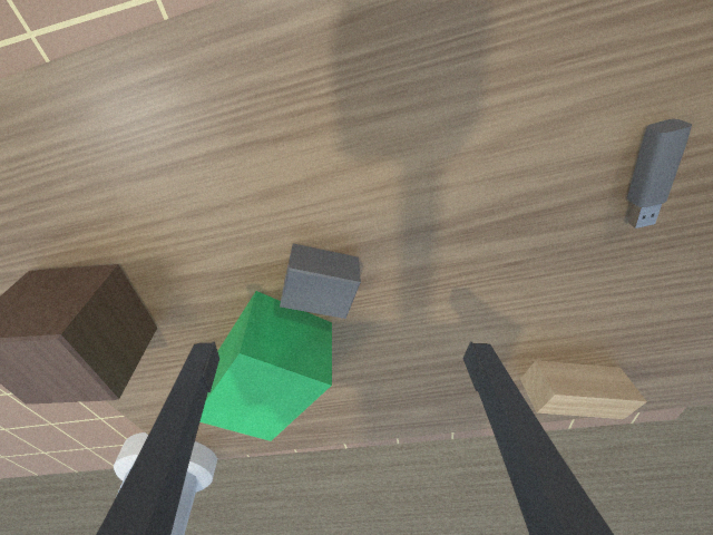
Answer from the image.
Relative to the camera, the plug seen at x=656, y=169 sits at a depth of 147 mm.
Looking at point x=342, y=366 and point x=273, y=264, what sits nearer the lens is point x=273, y=264.
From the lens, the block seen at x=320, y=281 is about 159 mm away.
